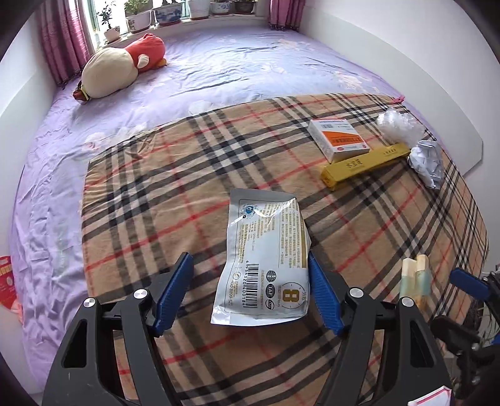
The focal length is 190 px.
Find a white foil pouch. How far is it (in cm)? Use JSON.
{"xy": [262, 286], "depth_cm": 9.8}
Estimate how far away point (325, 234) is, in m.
0.136
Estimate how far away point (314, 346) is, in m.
0.097
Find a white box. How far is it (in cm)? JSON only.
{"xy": [336, 137], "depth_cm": 16.4}
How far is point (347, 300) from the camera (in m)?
0.068
